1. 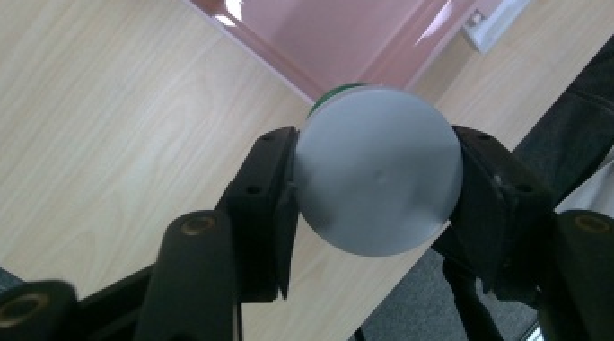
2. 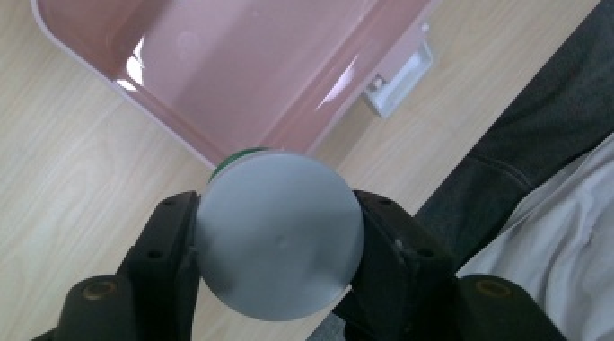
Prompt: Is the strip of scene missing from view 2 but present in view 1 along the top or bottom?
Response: Bottom.

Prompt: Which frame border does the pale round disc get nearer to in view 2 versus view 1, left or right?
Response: Left.

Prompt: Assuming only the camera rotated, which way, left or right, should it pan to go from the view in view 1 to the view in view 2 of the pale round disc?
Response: Right.

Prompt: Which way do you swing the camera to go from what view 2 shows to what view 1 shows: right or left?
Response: Left.

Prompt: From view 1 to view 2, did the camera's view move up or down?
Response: Up.

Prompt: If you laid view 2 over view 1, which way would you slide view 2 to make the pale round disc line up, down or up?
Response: Up.

